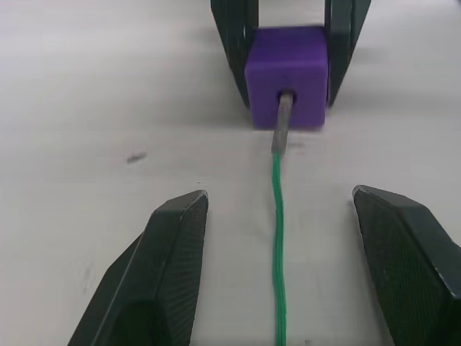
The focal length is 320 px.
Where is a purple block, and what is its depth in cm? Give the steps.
Position in the image: (288, 57)
Opposite edges: (246, 77), (327, 77)
Size in pixels = 327 − 246 = 81 px
Physical size ≈ 2.8 cm
Distance from the camera = focal length × physical size / size in pixels = 320 × 2.8 / 81 = 11.1 cm
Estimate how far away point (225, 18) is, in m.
0.119
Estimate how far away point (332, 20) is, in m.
0.112
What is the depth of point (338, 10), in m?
0.112
